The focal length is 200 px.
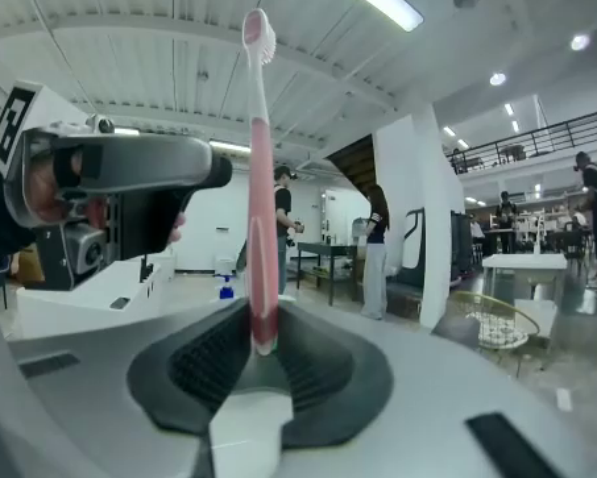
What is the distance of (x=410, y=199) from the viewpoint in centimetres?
260.4

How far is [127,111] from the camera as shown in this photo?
6.271ft

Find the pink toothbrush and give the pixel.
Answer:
[258, 174]

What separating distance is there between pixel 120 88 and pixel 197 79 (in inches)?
45.85

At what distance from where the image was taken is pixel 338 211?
493.5 cm

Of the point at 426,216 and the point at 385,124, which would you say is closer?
the point at 426,216

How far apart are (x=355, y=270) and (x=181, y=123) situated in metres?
3.521

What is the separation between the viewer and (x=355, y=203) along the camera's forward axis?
517.7 cm

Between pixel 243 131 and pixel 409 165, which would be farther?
pixel 243 131

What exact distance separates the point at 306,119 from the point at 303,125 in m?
0.214

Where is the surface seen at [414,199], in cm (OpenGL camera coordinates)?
(161.8, 50.0, -257.1)

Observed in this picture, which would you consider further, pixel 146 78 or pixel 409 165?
pixel 409 165

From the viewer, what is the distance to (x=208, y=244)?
4186 mm

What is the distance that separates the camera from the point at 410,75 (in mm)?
1750

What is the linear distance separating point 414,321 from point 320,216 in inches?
124.36

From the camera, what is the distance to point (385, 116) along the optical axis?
2.338 m

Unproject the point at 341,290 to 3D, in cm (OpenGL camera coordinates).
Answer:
(73.5, -87.1, -337.9)

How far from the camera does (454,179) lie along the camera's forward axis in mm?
3991
